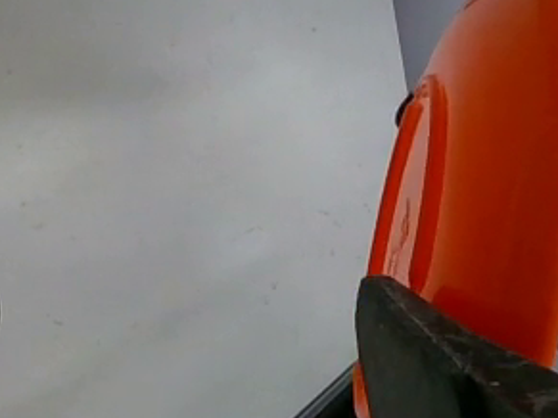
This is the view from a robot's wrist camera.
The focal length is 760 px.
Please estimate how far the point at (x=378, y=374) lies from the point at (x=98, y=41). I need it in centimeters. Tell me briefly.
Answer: Best guess: 35.3 centimetres.
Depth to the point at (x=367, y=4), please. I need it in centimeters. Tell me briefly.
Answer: Depth: 76.4 centimetres.
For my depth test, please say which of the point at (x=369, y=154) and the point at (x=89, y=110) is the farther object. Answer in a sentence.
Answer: I think the point at (x=369, y=154).
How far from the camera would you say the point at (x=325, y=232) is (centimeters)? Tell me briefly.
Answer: 66.0 centimetres.
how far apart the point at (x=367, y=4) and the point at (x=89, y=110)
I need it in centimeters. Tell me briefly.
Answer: Around 41.5 centimetres.
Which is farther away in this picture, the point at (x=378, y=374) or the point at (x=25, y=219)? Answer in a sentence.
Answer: The farther one is the point at (x=25, y=219).
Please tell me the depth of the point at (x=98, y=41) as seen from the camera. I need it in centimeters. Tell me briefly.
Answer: Around 43.9 centimetres.
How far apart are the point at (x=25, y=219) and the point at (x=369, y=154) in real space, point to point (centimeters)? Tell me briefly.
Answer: approx 42.8 centimetres
